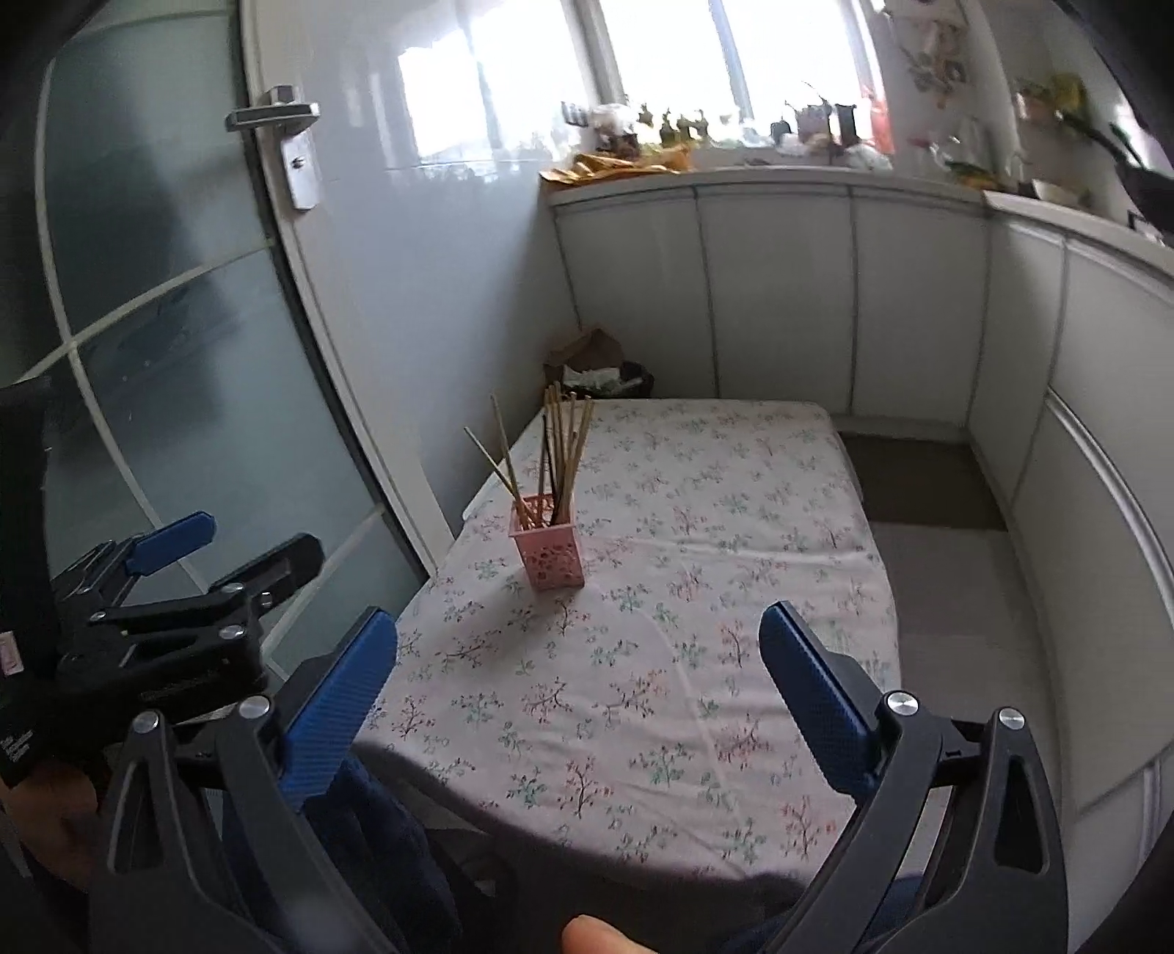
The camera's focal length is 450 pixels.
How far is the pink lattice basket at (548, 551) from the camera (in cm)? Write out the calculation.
Real size ≈ 7.1 cm
Opposite edges: (518, 552), (578, 543)
Size in the image = √((578 − 518)² + (552 − 543)²) = 61 px
Distance from the camera = focal length × real size / size in the image = 450 × 7.1 / 61 = 52.4 cm
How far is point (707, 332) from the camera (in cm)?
115.9
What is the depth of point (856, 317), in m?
0.95
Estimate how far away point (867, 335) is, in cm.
97.0
